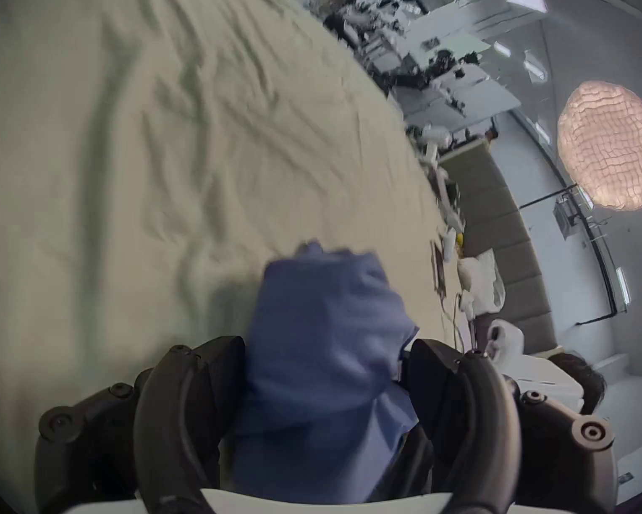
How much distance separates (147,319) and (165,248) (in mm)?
37

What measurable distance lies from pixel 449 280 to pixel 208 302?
69.6 cm

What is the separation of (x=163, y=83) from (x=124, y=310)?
15.9 cm

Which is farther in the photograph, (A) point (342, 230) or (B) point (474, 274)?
(B) point (474, 274)

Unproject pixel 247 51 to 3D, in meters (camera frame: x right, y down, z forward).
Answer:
(-0.093, -0.247, 0.207)

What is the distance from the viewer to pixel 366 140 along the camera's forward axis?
0.41m

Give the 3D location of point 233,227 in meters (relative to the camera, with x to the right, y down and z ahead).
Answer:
(-0.057, -0.018, 0.146)

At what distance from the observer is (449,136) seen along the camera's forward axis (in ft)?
2.73

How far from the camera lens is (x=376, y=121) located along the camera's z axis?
1.762ft

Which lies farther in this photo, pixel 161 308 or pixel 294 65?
pixel 294 65

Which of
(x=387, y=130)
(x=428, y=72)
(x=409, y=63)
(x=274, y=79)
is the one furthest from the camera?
(x=409, y=63)

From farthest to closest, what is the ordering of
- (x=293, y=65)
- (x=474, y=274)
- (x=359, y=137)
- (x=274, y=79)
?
(x=474, y=274) > (x=359, y=137) > (x=293, y=65) > (x=274, y=79)

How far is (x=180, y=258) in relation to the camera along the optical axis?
0.368ft

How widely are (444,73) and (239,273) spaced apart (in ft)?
9.53

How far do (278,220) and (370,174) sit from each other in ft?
0.81

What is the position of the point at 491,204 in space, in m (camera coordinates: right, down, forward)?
(0.813, -0.237, 0.923)

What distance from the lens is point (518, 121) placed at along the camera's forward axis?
17.721ft

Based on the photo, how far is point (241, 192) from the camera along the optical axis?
0.16m

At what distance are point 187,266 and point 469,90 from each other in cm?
391.6

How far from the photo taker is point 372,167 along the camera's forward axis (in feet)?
1.28

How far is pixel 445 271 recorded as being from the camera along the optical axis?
62.9 cm

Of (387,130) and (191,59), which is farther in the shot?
(387,130)

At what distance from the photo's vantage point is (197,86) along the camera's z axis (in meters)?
0.14
